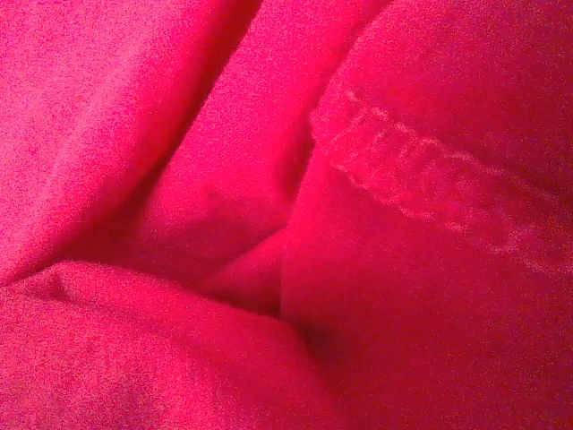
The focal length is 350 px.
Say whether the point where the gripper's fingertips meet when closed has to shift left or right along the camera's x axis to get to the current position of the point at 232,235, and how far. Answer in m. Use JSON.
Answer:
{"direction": "left", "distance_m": 0.017}

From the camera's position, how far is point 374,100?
0.076 m

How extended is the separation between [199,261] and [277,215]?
0.031 metres

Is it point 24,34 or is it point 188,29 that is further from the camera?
point 24,34

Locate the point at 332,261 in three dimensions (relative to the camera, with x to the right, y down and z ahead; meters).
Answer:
(0.010, 0.012, 0.083)

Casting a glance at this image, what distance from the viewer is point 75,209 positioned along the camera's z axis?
0.370 ft

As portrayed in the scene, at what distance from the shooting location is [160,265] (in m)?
0.113

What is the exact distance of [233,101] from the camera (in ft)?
0.311

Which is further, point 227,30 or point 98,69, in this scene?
point 98,69

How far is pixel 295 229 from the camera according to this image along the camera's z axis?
3.43 inches

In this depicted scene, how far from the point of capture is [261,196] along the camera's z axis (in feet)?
0.313

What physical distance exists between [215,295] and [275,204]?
0.034 metres

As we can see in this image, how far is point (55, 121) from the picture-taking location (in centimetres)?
13.4

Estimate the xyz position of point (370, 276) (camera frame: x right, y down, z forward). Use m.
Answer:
(0.018, 0.015, 0.080)

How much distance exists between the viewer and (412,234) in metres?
0.075

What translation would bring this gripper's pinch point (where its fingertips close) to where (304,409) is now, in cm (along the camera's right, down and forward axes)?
(0.2, -0.2, -3.5)

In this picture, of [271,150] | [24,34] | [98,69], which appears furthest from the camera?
[24,34]

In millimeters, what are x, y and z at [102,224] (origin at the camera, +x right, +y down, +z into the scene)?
(-63, 4, 117)

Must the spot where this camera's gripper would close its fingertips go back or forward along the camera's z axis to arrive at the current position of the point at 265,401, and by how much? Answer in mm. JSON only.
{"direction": "back", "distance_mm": 34}

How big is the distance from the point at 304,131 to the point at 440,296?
50mm

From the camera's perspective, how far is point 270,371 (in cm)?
6.9

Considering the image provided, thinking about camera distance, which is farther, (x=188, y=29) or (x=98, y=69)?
(x=98, y=69)

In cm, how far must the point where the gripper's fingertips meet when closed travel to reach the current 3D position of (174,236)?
4.8

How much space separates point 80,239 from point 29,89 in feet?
0.241

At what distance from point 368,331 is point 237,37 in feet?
0.284

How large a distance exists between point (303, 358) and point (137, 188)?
77 mm

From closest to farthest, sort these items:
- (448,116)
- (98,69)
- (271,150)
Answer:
1. (448,116)
2. (271,150)
3. (98,69)
